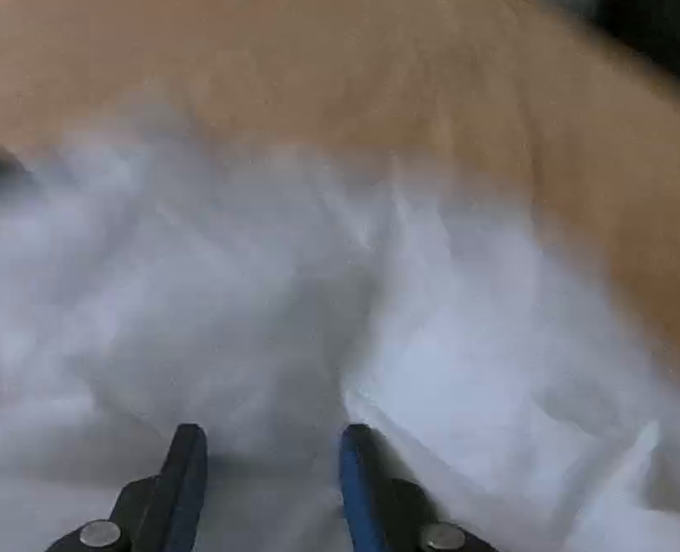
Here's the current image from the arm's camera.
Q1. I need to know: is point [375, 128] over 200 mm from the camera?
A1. Yes

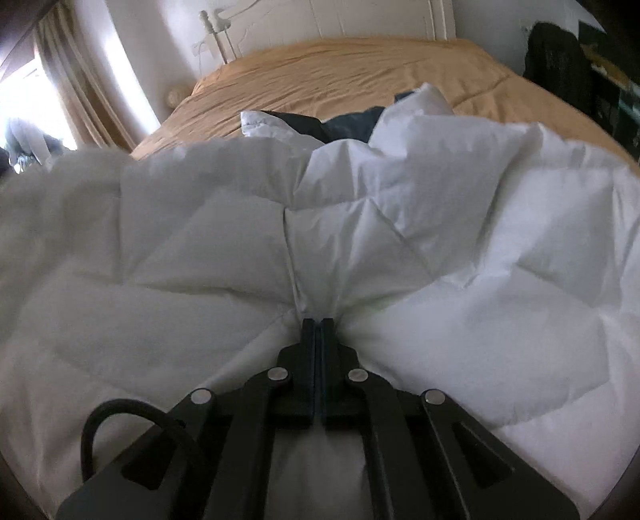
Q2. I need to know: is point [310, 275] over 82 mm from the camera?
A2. Yes

